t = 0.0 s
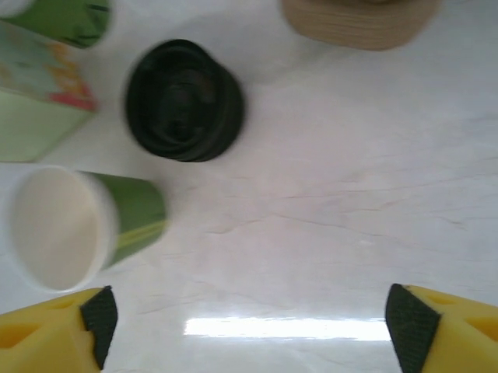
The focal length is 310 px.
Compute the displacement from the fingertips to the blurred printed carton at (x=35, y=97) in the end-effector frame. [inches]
left 7.3 inches, then up 1.1 inches, then forward 7.9 inches
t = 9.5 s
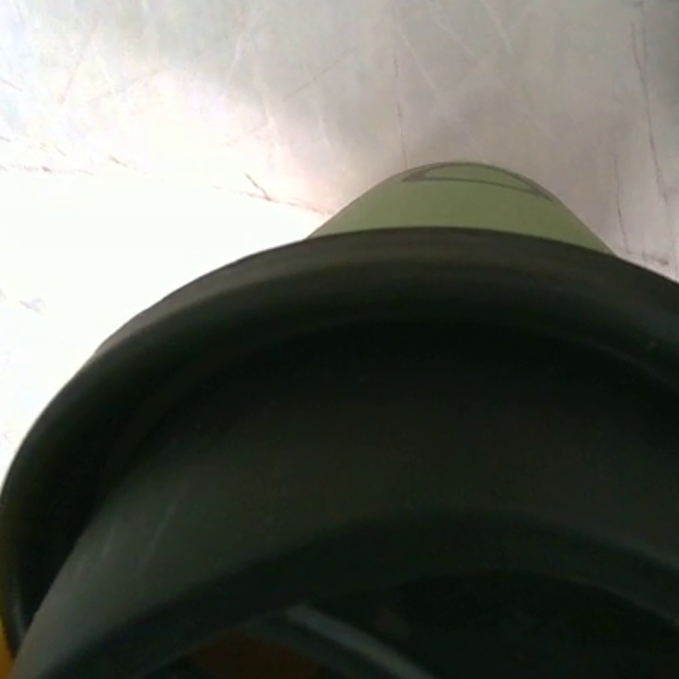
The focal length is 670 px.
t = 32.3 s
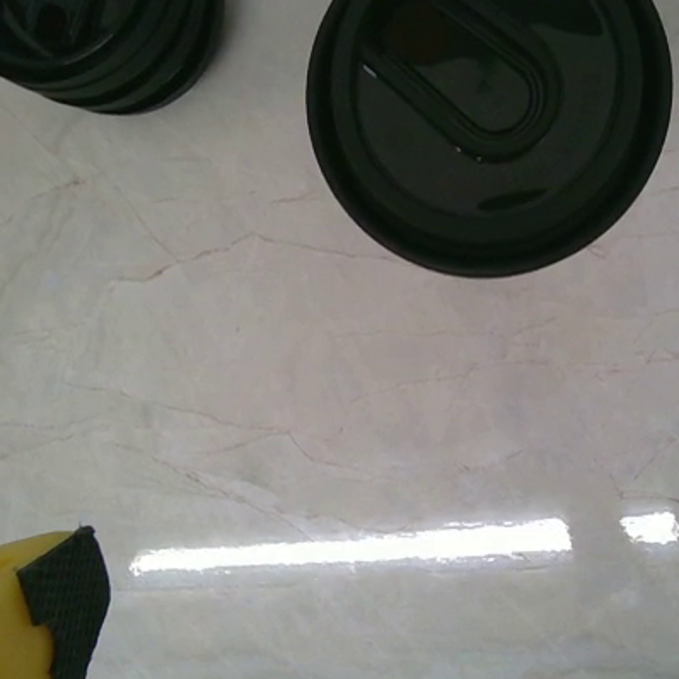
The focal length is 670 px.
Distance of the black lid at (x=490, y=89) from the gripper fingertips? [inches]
roughly 4.2 inches
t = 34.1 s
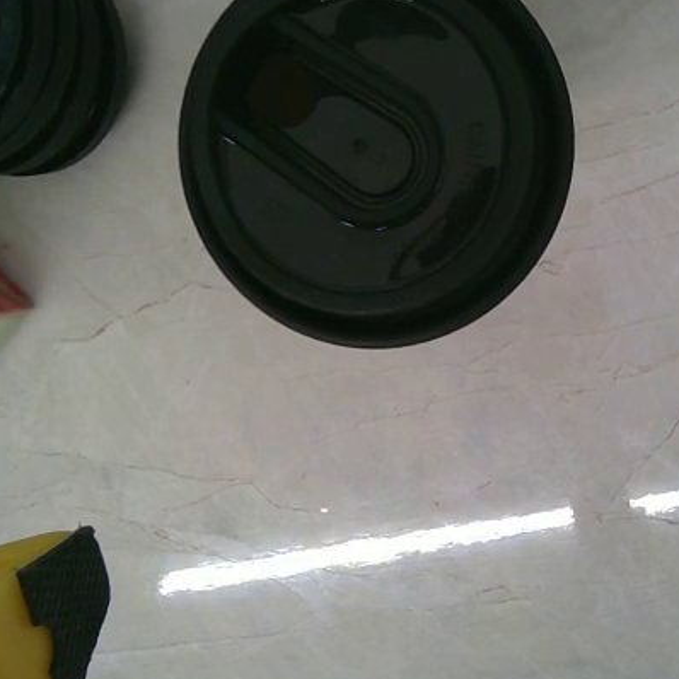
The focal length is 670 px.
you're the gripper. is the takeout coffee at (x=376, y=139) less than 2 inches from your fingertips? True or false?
false
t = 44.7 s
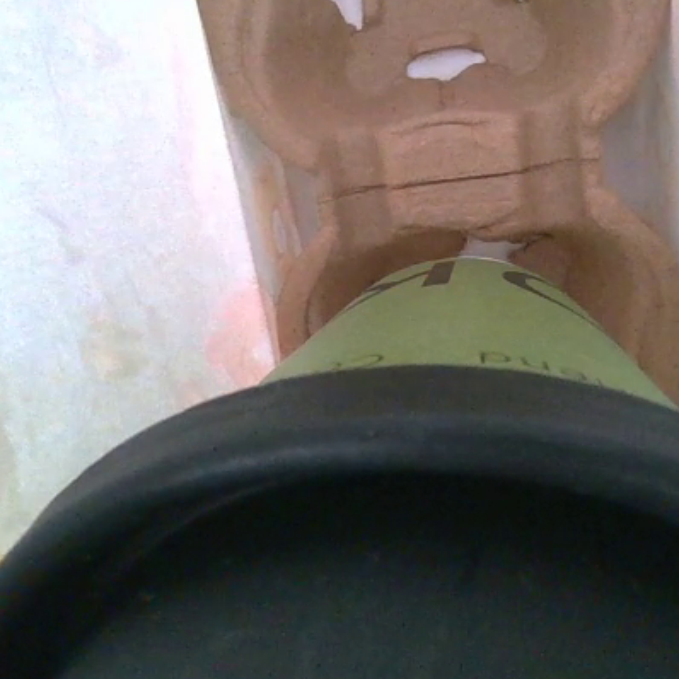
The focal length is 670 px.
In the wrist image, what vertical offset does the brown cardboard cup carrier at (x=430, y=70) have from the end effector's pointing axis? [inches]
up 2.0 inches
